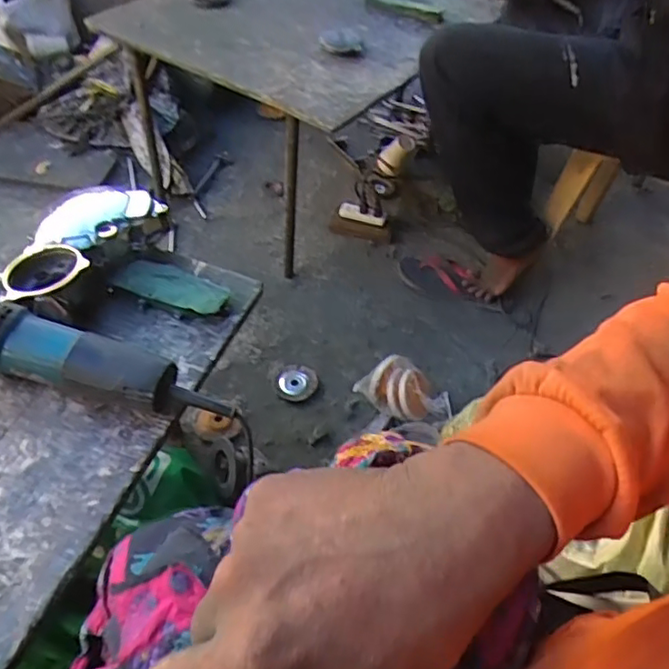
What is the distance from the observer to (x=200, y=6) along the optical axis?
1477mm

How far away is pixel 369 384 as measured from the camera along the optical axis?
114.1 centimetres

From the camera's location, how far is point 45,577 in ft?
1.754

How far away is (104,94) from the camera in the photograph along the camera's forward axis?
1.873 meters

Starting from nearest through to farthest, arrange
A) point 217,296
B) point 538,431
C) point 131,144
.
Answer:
point 538,431 < point 217,296 < point 131,144

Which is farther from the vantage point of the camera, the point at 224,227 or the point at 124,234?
the point at 224,227

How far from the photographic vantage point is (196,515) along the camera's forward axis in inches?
20.30

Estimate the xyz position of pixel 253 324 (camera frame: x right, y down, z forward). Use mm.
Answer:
(-178, -23, 1333)

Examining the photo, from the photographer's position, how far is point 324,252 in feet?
4.992

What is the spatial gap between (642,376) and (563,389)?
0.045 meters

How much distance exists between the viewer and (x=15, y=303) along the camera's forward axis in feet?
2.238

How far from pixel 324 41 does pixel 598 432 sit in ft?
4.193

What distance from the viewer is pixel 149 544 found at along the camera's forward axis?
1.557 feet

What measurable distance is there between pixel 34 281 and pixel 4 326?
0.118 metres

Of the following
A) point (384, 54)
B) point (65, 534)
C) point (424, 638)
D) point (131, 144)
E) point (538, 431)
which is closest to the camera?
point (424, 638)

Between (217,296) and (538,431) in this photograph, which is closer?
(538,431)

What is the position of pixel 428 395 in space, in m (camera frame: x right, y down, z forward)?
(0.175, 0.114, 1.133)

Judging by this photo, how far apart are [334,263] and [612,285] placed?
0.691 metres

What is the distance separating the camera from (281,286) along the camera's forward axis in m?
1.443

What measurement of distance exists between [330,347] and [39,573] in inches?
31.94

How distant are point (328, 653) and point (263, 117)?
204.6 centimetres

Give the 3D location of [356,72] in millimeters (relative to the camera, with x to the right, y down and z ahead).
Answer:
(46, -543, 1262)

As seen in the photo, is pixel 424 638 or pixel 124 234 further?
pixel 124 234
